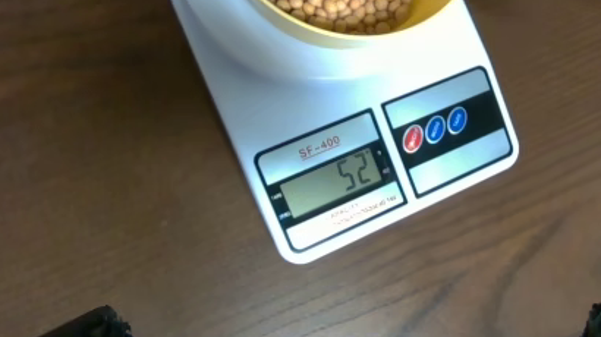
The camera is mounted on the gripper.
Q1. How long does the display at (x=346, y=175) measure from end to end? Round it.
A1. About 2 in.

